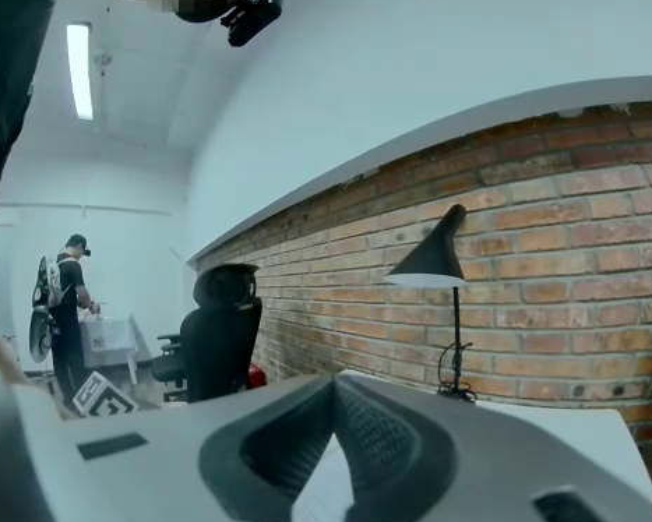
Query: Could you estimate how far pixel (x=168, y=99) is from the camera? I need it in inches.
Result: 74 inches
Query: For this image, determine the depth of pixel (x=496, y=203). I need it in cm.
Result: 43 centimetres
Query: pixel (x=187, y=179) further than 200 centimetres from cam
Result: yes
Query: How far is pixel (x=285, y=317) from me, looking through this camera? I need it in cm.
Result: 105 centimetres
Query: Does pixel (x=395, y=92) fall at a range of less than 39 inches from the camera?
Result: yes
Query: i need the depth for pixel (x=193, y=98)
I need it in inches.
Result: 77 inches
